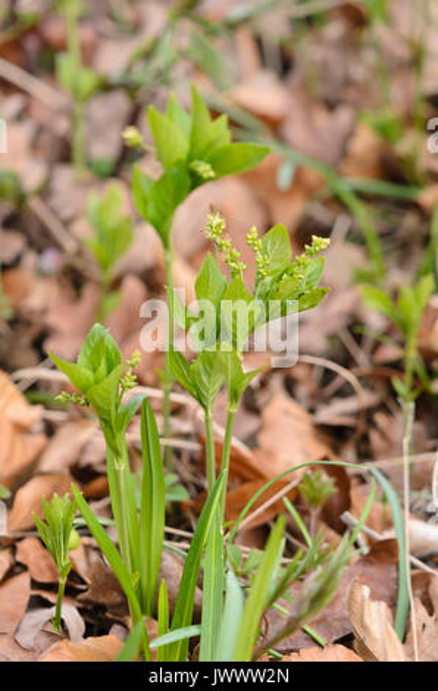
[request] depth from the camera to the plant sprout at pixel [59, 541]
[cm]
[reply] 51 cm
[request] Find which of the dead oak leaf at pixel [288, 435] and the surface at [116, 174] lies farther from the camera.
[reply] the surface at [116, 174]
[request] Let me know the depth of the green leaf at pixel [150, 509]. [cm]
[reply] 52 cm
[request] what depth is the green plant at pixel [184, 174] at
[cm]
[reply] 56 cm
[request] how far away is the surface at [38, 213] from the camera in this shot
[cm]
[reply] 86 cm
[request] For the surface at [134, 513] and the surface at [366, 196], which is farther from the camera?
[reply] the surface at [366, 196]
